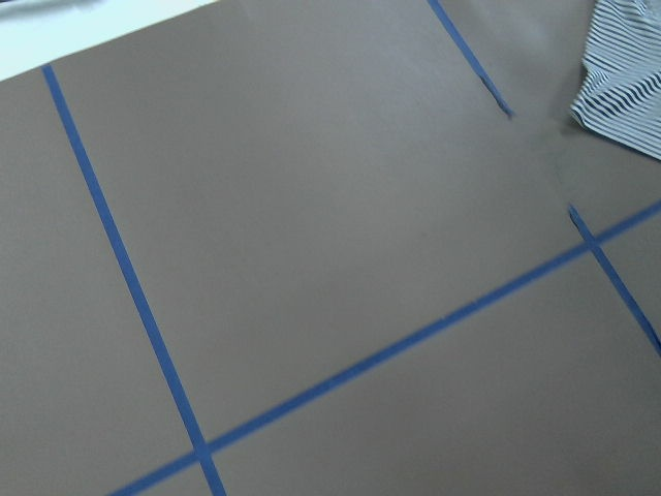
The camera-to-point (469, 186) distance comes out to 47.3 cm.
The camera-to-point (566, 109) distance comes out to 50.3 cm.
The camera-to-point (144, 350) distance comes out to 41.4 cm.
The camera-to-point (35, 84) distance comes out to 47.5 cm.
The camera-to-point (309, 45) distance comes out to 50.5 cm.
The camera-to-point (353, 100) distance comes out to 49.1 cm.
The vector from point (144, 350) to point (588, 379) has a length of 39.3 cm.
